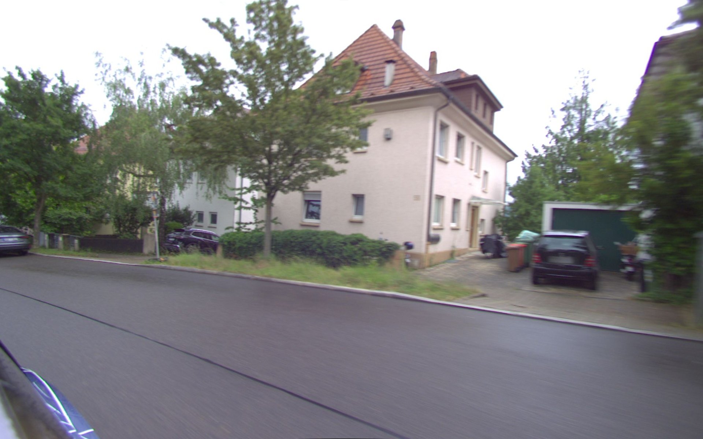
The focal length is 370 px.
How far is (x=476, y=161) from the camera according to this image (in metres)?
19.6

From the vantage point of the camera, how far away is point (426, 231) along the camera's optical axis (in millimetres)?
14208

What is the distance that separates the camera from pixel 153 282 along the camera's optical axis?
31.6 feet

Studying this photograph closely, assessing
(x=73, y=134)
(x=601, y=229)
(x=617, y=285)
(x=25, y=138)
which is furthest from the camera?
(x=73, y=134)

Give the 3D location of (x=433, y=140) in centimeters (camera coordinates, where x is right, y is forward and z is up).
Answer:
(340, 1424, 296)

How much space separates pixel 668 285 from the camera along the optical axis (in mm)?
8352

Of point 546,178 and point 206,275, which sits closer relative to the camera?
point 206,275

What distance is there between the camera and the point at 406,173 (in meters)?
14.5

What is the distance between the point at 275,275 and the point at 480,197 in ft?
42.4

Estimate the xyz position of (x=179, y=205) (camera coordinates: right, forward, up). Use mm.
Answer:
(-12521, 27540, 956)

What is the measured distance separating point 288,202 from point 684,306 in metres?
14.7

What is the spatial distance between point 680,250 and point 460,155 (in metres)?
10.3

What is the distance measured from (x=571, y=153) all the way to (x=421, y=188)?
65.8 feet

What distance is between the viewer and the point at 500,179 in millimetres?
23627

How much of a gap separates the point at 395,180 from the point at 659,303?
349 inches

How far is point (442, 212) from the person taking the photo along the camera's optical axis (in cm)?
1577

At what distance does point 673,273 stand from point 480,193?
11888 millimetres

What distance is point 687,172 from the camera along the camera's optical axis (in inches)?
281

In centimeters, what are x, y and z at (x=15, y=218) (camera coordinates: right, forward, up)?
(-2330, 2574, 1)

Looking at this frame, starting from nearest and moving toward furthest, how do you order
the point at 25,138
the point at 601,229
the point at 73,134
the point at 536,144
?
the point at 601,229, the point at 25,138, the point at 73,134, the point at 536,144

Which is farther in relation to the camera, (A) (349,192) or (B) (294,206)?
(B) (294,206)

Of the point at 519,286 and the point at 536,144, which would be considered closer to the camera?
the point at 519,286

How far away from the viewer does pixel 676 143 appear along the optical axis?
24.6 ft
